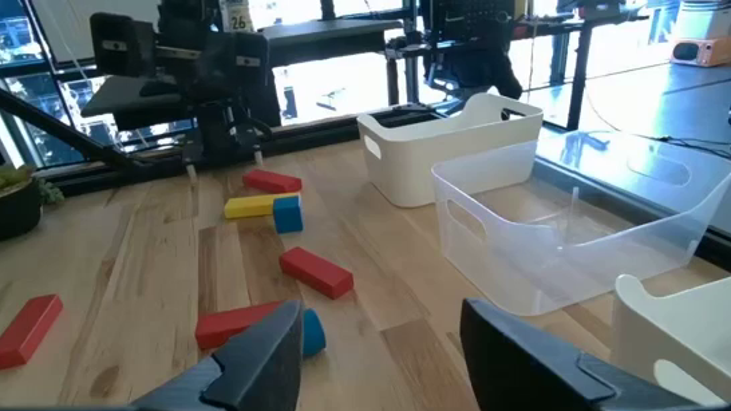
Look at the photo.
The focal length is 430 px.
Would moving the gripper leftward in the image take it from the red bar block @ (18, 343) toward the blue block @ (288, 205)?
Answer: No.
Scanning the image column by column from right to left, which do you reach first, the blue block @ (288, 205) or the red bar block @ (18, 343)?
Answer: The blue block.
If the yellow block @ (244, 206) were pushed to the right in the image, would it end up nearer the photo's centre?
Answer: Yes.
